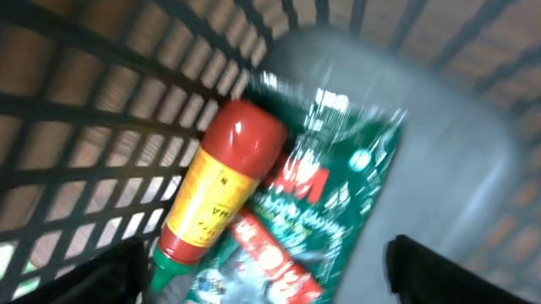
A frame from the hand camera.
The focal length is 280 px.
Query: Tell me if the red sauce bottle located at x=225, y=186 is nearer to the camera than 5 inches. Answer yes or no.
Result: No
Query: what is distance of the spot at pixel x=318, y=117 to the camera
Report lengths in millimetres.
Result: Estimated at 248 millimetres.
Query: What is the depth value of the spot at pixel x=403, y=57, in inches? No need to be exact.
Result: It's 9 inches away.
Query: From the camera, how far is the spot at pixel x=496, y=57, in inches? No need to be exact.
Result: 7 inches or so.
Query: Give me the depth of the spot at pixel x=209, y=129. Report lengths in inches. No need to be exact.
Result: It's 9 inches away.
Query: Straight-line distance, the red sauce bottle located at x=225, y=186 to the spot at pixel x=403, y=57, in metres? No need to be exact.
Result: I get 0.18 metres.
